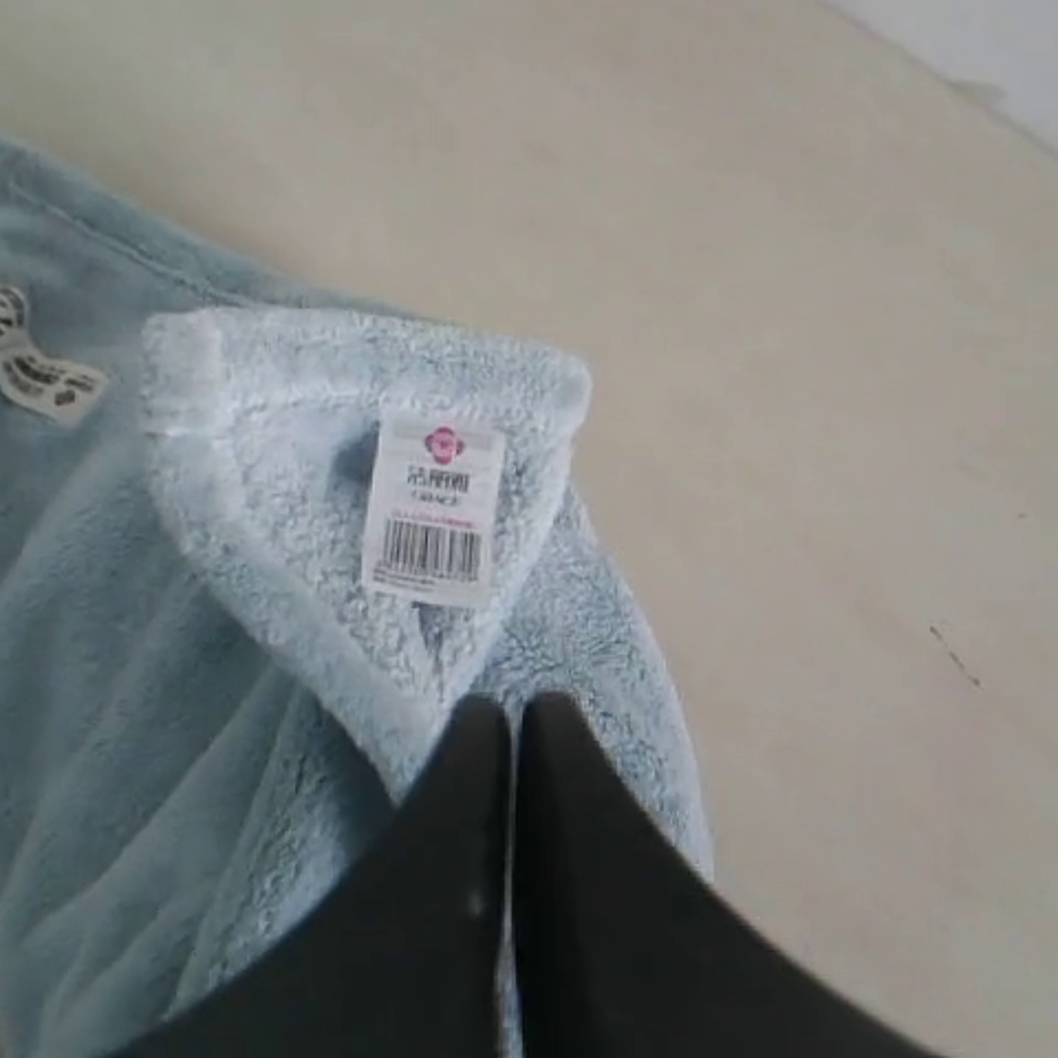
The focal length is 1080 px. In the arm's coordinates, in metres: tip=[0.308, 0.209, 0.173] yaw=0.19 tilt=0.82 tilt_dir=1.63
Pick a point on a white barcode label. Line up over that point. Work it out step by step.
White barcode label: pixel (430, 514)
Spot straight below the gripper: (409, 909)
Error right in the image ≈ -0.004 m
Error up in the image ≈ 0.079 m
Image right, in the arm's axes = (cos(yaw), sin(yaw)) = (cos(0.19), sin(0.19)) = (0.982, 0.189)
Image up, in the arm's axes = (-sin(yaw), cos(yaw)) = (-0.189, 0.982)
Move = error right × image right + error up × image up = -0.004 × (0.982, 0.189) + 0.079 × (-0.189, 0.982) = (-0.019, 0.077) m
Goal = tip + move = (0.308, 0.209) + (-0.019, 0.077) = (0.289, 0.286) m
Length of the move = √((-0.019)² + 0.077²) = 0.079 m
Already lined up (within 0.02 m)? 0.079 ≥ 0.02, so no
